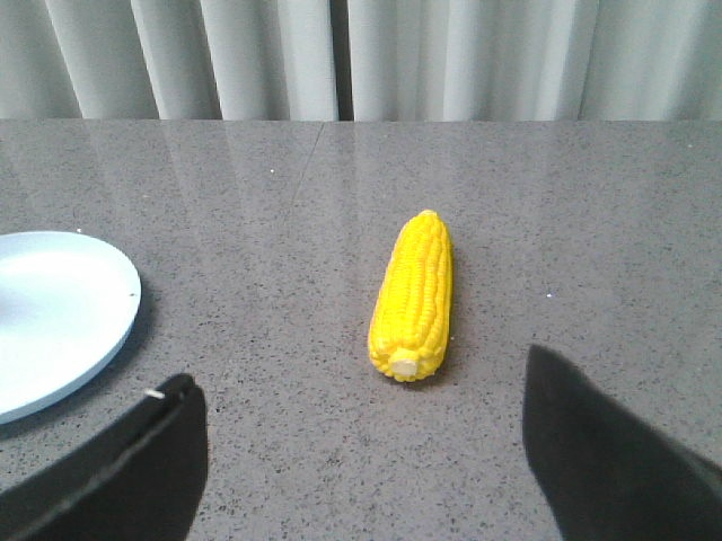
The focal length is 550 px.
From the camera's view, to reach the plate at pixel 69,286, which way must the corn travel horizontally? left
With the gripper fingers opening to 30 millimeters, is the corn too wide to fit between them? yes
